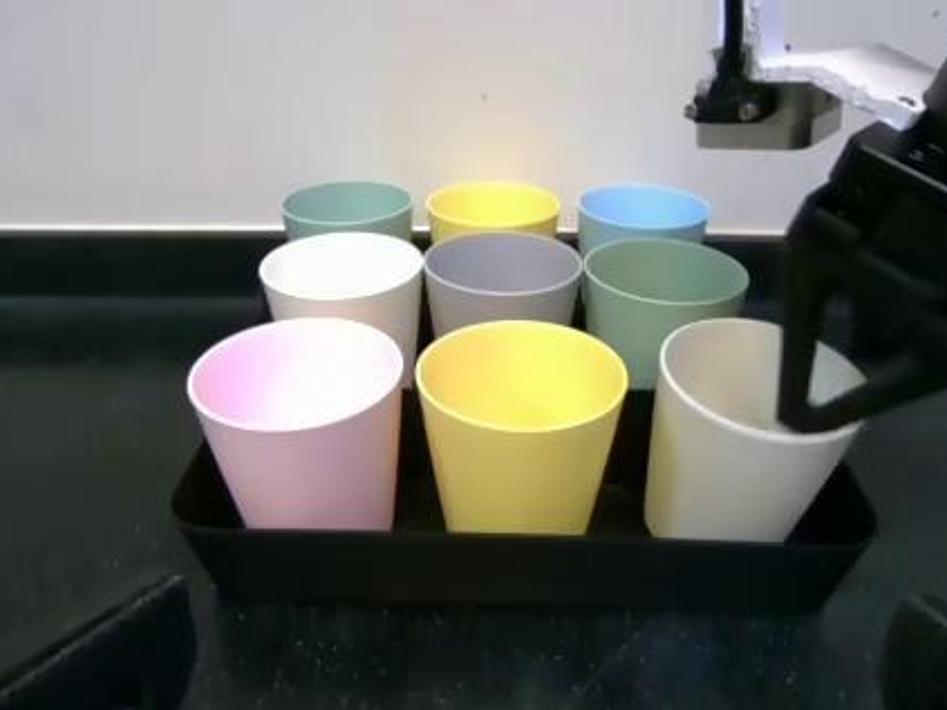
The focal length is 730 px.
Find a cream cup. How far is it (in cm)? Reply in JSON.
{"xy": [728, 458], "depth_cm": 24.5}
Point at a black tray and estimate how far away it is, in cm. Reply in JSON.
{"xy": [516, 567], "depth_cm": 26.0}
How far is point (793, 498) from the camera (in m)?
0.253
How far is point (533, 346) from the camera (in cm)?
28.4
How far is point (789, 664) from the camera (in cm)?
25.9
